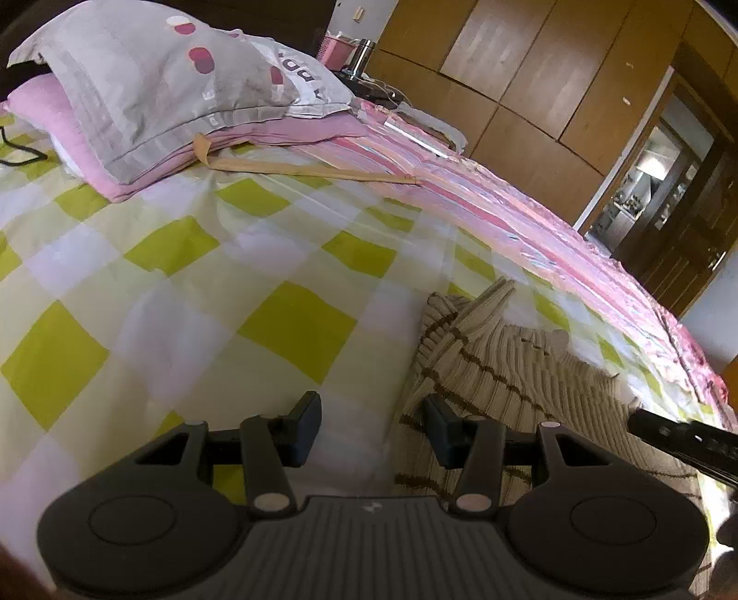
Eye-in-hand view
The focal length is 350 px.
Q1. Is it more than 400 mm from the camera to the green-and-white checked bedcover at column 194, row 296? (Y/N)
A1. N

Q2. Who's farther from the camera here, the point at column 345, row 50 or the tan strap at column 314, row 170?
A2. the point at column 345, row 50

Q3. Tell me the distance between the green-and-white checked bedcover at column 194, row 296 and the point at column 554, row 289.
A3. approx. 462 mm

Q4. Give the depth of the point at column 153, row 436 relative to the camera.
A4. approx. 122 mm

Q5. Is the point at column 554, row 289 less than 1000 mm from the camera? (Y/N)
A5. Y

